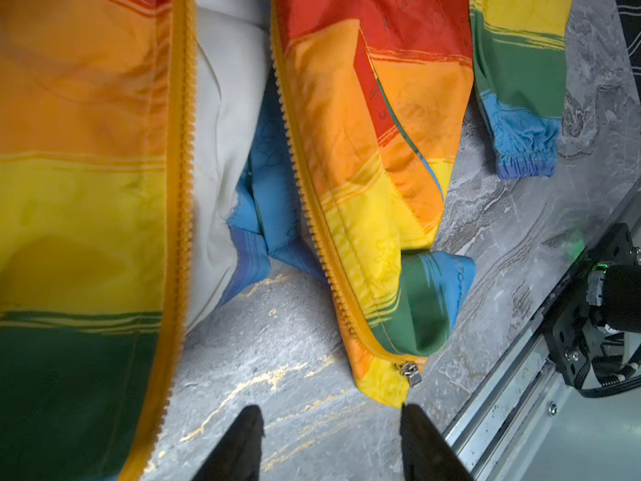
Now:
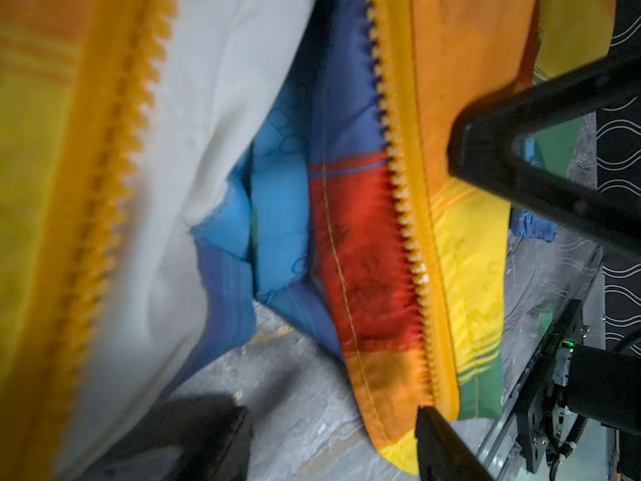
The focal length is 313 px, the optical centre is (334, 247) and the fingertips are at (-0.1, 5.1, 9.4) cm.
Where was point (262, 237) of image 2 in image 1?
[264, 218]
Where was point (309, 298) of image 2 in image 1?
[302, 251]
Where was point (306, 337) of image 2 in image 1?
[308, 276]
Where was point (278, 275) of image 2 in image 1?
[278, 238]
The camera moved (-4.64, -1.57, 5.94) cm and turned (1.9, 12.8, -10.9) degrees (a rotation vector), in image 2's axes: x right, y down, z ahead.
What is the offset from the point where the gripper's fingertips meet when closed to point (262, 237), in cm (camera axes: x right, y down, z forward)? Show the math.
Same point in image 1: (264, 218)
Lens distortion: small
Corrected for the turn = (264, 218) rotated by (-1.9, -12.8, 10.9) degrees = (193, 206)
Parallax in x = 193 - 262 = -69 px
Pixels from centre = 193 - 334 = -141 px
Depth = (focal length * move right - pixels from centre * move ahead) / parallax = (313 * (-4.64) - (-141) * 5.94) / (-69) = (-1452.32 - (-837.54)) / (-69) = -614.78 / (-69) = 8.9 cm
Right of the camera = (x - centre x) * depth / focal length = (262 - 334) * 8.9 / 313 = -2.0 cm
Down from the camera = (y - centre y) * depth / focal length = (237 - 247) * 8.9 / 313 = -0.3 cm
Offset = (right, down, depth) - fingertips = (-2.0, -0.3, 8.9) - (-0.1, 5.1, 9.4) = (-1.9, -5.4, -0.5) cm
Would closing now pinch that exact spot? no
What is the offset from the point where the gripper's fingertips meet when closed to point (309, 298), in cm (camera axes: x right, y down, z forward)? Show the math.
Same point in image 1: (302, 251)
Lens distortion: small
Corrected for the turn = (302, 251) rotated by (-1.9, -12.8, 10.9) degrees = (228, 249)
Parallax in x = 228 - 309 = -81 px
Pixels from centre = 228 - 334 = -106 px
Depth = (focal length * move right - pixels from centre * move ahead) / parallax = (313 * (-4.64) - (-106) * 5.94) / (-81) = (-1452.32 - (-629.64)) / (-81) = -822.68 / (-81) = 10.2 cm
Right of the camera = (x - centre x) * depth / focal length = (309 - 334) * 10.2 / 313 = -0.8 cm
Down from the camera = (y - centre y) * depth / focal length = (298 - 247) * 10.2 / 313 = 1.7 cm
Offset = (right, down, depth) - fingertips = (-0.8, 1.7, 10.2) - (-0.1, 5.1, 9.4) = (-0.7, -3.4, 0.8) cm
Would closing now pinch that exact spot? no
